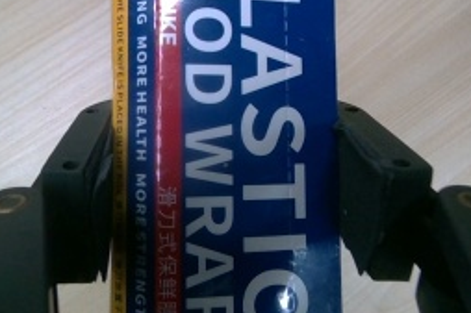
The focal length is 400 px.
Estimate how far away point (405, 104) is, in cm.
24.7
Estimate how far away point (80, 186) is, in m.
0.066
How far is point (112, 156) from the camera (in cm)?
8.1
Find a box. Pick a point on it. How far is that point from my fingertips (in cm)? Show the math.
Where the fingertips would meet: at (214, 130), depth ≈ 11.4 cm
Box: at (225, 256), depth ≈ 7.8 cm
Ahead = object depth − fingertip depth = 7.8 − 11.4 = -3.6 cm
Right of the fingertips ≈ -0.1 cm
Down from the fingertips ≈ 2.2 cm
Straight-line distance = √(ahead² + right² + down²) = √((-3.6)² + (-0.1)² + 2.2²) = 4.2 cm
